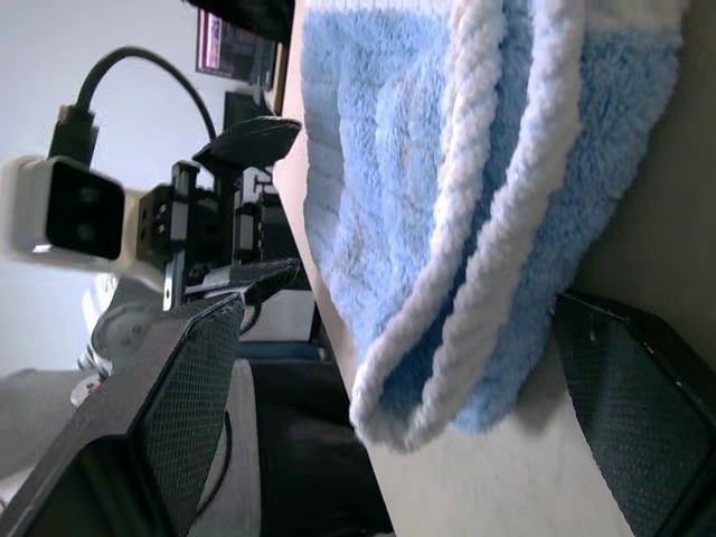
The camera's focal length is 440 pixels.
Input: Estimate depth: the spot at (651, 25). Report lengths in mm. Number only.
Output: 65
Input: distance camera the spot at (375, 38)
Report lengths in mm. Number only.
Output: 113
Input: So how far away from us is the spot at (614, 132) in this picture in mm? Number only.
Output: 69
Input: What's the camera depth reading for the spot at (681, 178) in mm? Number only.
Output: 71
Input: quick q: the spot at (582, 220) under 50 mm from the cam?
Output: no
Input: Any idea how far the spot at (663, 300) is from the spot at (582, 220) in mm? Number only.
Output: 20
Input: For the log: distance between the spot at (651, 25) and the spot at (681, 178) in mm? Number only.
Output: 24
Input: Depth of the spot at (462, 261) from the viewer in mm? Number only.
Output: 77
